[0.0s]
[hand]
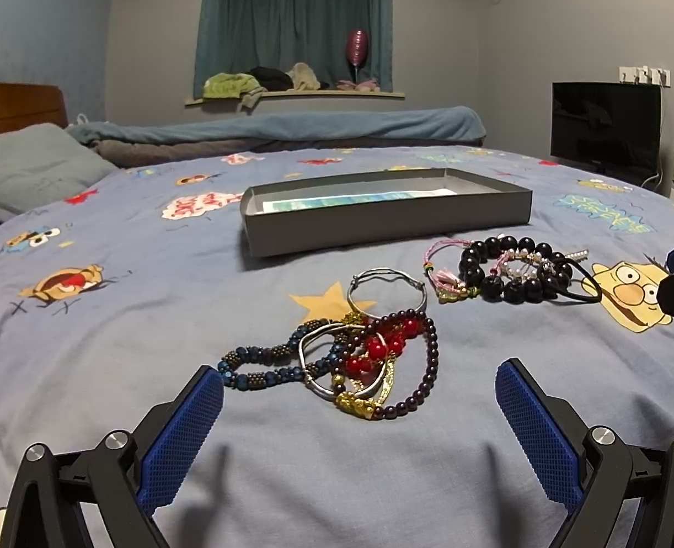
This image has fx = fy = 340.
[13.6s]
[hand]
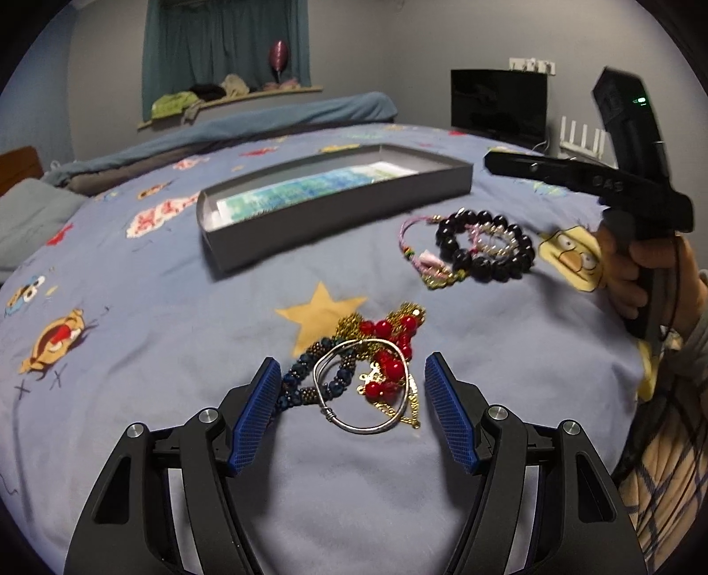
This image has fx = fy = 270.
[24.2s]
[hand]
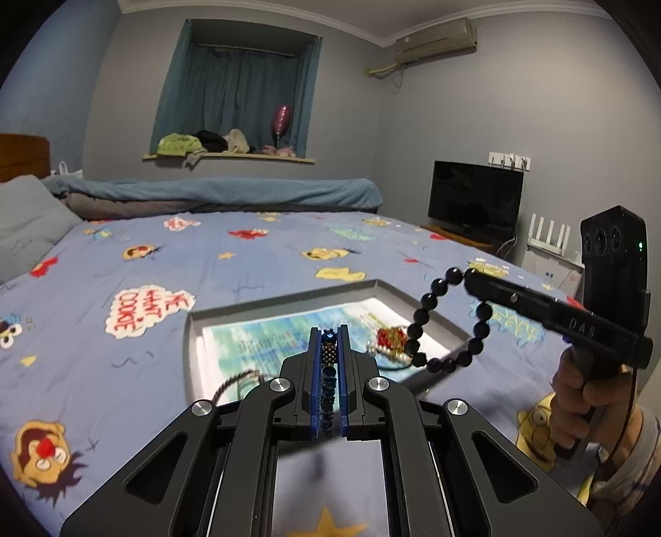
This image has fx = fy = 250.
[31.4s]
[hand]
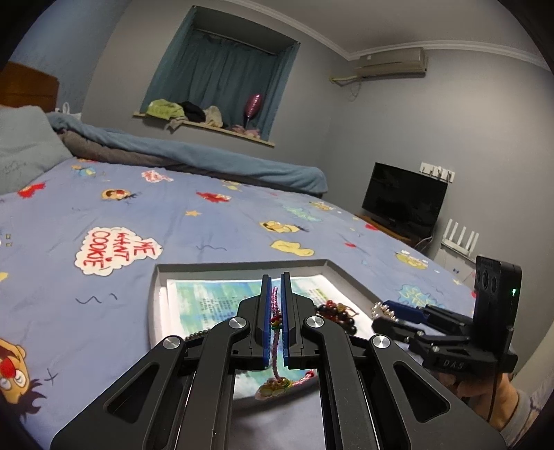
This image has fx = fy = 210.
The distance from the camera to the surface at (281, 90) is 2.131 m.
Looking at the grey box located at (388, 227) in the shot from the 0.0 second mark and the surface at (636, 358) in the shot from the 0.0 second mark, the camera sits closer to the surface at (636, 358) in the shot from the 0.0 second mark.
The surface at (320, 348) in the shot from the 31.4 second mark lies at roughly 0.068 m from the camera.
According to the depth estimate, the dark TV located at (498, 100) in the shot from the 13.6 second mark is 1.154 m from the camera.
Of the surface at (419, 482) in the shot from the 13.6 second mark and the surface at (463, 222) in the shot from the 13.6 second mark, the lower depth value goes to the surface at (419, 482) in the shot from the 13.6 second mark.
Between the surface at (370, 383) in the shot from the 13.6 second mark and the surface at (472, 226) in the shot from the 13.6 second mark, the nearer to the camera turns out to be the surface at (370, 383) in the shot from the 13.6 second mark.
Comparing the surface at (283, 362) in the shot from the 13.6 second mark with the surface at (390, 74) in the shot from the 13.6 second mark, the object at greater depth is the surface at (390, 74) in the shot from the 13.6 second mark.
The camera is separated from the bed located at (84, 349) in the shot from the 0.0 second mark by 0.153 m.
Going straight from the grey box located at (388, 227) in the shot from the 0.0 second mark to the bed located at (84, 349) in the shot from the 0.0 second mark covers 0.248 m.
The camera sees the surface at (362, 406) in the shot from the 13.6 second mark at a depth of 0.114 m.
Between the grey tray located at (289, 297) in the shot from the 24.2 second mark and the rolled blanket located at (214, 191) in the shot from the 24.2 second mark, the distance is 0.920 m.
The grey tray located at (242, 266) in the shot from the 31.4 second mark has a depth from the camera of 0.306 m.
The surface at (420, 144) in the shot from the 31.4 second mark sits 1.473 m from the camera.
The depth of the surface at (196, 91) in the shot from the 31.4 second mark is 2.186 m.
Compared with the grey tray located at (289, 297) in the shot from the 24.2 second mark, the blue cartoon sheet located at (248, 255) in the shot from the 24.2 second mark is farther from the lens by 0.242 m.
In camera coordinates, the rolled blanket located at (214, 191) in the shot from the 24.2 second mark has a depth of 1.024 m.
